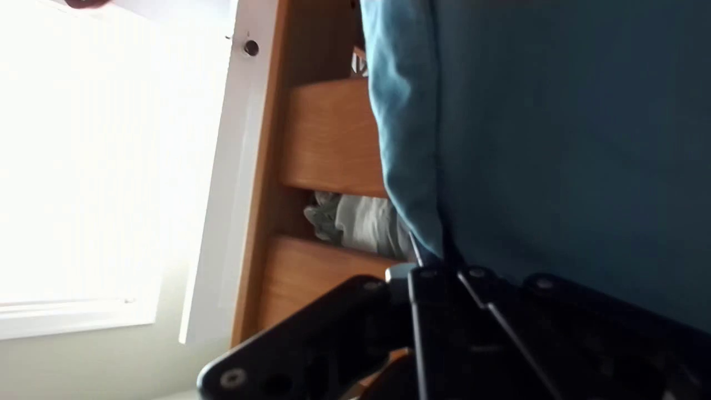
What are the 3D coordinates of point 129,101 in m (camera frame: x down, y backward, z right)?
(-0.431, -1.728, -0.972)

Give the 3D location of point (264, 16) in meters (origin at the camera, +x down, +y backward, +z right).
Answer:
(-0.739, -1.617, -0.372)

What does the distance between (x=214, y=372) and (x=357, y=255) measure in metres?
0.360

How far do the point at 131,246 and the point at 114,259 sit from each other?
85 millimetres

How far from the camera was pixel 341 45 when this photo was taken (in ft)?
1.877

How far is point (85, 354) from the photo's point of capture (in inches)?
70.77

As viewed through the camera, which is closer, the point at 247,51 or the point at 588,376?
the point at 588,376

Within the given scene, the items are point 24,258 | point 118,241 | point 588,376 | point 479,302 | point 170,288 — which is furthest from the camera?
point 170,288

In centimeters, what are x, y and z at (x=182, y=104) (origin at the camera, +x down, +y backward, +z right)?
(-45.4, -188.2, -81.3)

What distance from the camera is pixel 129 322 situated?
73.58 inches

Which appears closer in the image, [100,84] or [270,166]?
[270,166]

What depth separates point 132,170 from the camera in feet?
5.844

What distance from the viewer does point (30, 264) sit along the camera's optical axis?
1587 millimetres

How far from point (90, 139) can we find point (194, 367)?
128.3 centimetres

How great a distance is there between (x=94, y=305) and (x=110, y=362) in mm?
308

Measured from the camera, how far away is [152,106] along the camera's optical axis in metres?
1.795

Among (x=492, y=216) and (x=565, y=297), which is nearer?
(x=565, y=297)

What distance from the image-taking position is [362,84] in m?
0.457

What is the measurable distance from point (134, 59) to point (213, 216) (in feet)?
2.533

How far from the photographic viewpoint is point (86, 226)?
1.698 m

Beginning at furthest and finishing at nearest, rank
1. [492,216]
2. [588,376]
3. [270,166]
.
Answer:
[270,166]
[492,216]
[588,376]

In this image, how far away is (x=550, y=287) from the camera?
11.8 cm

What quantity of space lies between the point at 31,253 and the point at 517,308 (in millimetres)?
1979
